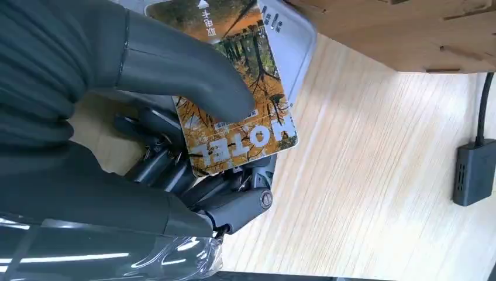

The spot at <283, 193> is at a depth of one hundred ninety-eight millimetres.
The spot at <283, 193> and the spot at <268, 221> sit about twenty-five millimetres from each other.
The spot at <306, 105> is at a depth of one hundred eighty-five millimetres.
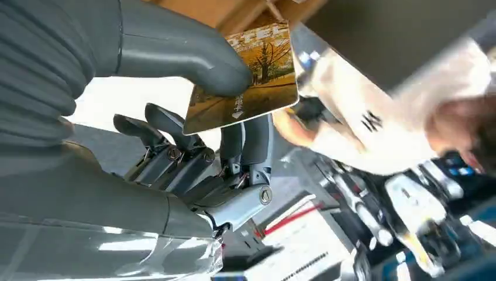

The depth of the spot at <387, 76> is two hundred sixteen millimetres.
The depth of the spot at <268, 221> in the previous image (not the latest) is one hundred ninety-nine millimetres.
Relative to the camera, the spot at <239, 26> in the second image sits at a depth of two hundred forty-eight millimetres.
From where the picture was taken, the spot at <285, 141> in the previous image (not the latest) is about one hundred nineteen millimetres away.
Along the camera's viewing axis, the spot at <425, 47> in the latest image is two hundred six millimetres out.
